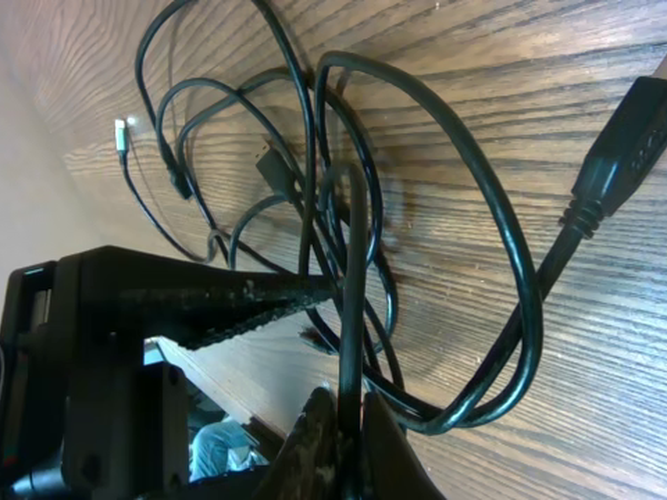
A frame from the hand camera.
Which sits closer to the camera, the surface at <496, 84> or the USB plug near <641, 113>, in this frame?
The USB plug near <641, 113>
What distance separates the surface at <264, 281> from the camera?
Around 154 millimeters
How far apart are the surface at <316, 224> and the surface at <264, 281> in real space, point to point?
Around 70 millimeters
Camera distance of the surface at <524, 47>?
Around 126 millimeters
